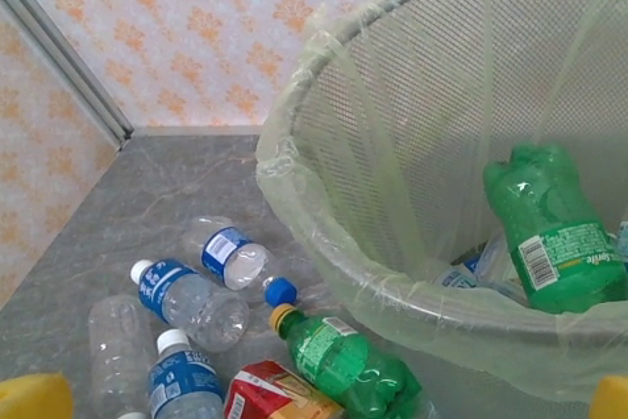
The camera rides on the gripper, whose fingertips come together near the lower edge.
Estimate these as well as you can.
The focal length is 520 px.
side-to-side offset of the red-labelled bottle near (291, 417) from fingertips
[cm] Left by 3.1 centimetres.
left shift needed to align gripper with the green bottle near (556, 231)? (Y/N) N.
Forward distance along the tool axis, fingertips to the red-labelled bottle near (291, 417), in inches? 8.8 inches.
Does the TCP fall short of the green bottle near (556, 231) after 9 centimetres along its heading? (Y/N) Y.
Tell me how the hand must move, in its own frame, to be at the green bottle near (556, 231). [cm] Right by 13.9 centimetres / down by 8.0 centimetres / forward by 20.9 centimetres.
